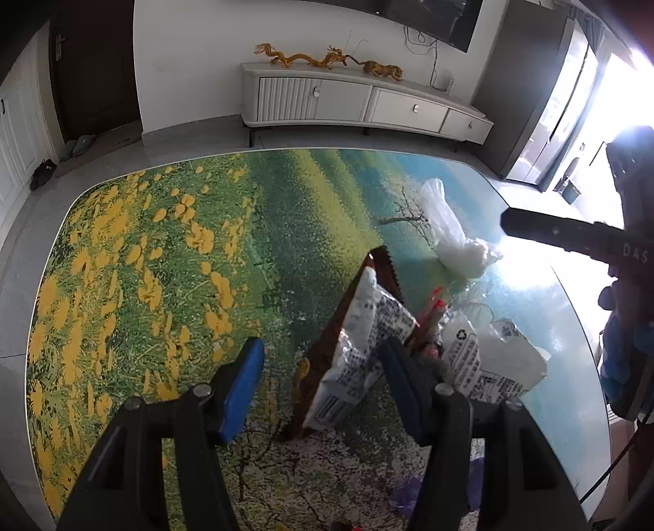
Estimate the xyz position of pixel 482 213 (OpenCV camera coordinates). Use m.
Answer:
(0.196, -0.077, 0.258)

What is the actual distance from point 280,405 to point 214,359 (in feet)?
0.146

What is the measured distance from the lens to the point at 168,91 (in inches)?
33.86

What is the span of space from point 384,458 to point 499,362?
3.13 inches

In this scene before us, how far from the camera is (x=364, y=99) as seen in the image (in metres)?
1.066

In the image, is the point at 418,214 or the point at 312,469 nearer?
the point at 312,469

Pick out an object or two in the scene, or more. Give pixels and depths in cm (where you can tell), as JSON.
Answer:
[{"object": "picture-printed table", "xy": [163, 244], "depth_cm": 16.2}, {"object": "brown-and-white snack wrapper", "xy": [360, 338], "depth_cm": 11.2}, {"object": "clear plastic bag", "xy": [454, 240]}, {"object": "purple scrap", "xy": [408, 494]}, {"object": "white printed packet", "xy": [490, 359], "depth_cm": 10.0}, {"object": "white TV cabinet", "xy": [360, 105], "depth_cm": 109.6}]

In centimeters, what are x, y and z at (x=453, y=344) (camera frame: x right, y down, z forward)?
(6.2, 3.3, 10.6)

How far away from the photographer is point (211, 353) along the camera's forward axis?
0.128m

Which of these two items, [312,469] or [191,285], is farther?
[191,285]

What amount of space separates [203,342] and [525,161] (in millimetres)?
2375

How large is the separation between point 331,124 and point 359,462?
54.68 inches

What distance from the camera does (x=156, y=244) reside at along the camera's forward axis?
6.35 inches

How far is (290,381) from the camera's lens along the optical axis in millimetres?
127

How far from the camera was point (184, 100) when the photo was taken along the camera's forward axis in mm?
947

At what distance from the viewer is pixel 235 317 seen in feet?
0.466

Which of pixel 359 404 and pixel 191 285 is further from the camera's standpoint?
pixel 191 285

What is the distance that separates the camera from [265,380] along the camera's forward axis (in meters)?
0.125
